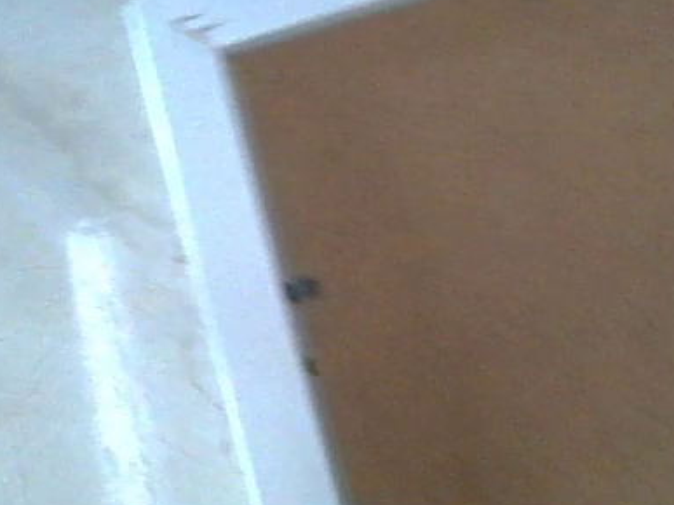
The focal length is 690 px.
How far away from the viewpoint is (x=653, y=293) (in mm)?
167

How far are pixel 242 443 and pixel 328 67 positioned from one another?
10.0 cm

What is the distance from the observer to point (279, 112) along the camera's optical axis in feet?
0.605

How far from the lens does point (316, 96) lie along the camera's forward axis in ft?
0.603

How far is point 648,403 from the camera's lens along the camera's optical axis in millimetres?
164

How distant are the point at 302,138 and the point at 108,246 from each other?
0.194 feet

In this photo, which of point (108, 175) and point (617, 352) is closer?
point (617, 352)

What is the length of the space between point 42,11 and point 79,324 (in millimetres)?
88

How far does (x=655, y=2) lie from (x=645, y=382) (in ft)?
0.324

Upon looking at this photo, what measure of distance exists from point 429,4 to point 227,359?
0.107m

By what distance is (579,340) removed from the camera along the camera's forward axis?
0.550 ft

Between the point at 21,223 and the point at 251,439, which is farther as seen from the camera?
the point at 21,223

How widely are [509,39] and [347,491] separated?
124 millimetres

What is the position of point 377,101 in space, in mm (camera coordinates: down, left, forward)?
(-39, -11, 182)

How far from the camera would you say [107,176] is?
189mm

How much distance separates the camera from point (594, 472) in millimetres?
163

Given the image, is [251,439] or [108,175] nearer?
[251,439]

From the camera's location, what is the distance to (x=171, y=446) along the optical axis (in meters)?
0.176

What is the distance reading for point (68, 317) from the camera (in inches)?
7.26

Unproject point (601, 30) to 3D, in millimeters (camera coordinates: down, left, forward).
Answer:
(-58, -69, 179)

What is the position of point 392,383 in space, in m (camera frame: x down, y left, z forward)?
(0.033, -0.014, 0.169)
